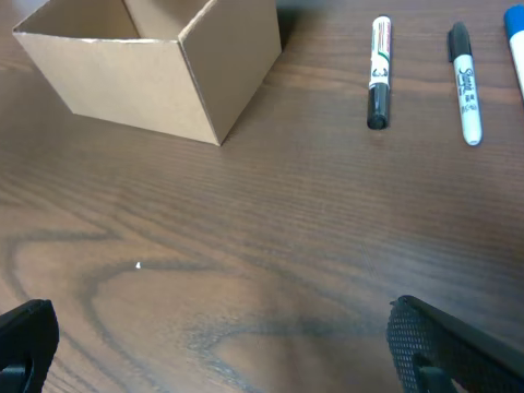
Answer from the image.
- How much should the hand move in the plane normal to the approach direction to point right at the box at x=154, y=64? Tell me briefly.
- The gripper should go 4.6 cm left and 5.1 cm up.
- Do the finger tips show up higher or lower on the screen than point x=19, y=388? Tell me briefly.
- The finger tips are higher in the picture.
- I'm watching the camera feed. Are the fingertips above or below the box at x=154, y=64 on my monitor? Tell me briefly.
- In the photo, the fingertips are below the box at x=154, y=64.
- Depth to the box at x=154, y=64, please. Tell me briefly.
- Estimated at 24.8 cm.
